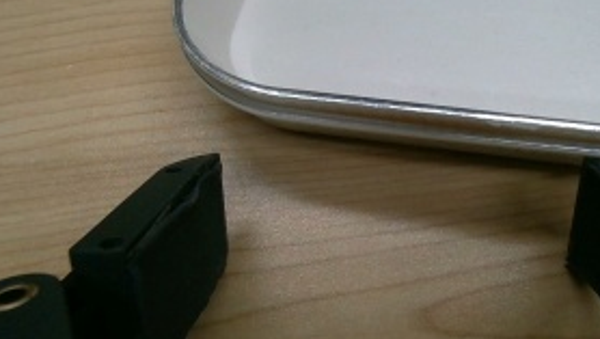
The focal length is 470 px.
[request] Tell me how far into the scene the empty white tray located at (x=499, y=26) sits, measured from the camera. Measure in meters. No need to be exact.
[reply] about 0.12 metres
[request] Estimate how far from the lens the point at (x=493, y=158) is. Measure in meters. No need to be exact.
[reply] about 0.11 metres
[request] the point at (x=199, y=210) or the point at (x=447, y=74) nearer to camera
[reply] the point at (x=199, y=210)
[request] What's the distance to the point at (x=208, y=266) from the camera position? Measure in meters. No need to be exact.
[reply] about 0.08 metres
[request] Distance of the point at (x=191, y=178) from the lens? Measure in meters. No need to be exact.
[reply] about 0.08 metres
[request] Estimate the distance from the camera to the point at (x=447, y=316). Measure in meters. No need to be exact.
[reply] about 0.10 metres
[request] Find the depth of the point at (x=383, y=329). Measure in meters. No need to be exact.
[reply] about 0.10 metres
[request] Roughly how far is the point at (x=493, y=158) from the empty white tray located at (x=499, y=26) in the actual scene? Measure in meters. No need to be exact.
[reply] about 0.04 metres
